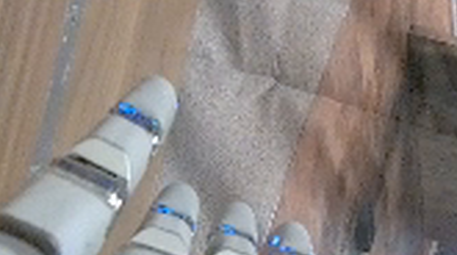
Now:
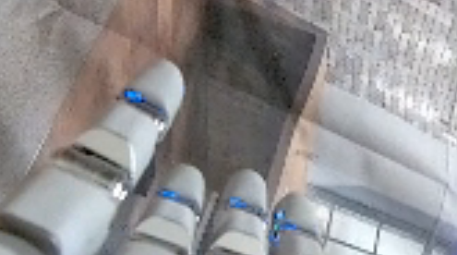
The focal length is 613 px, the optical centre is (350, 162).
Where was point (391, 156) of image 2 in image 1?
out of view
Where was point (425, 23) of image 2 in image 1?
out of view
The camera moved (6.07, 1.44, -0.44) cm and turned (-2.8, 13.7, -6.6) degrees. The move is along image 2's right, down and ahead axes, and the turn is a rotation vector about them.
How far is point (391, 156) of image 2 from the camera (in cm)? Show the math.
Same point in image 1: out of view, so can't triangulate
Depth ≈ 63.0 cm
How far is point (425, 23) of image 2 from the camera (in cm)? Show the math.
Same point in image 1: out of view, so can't triangulate
Depth ≈ 66.2 cm
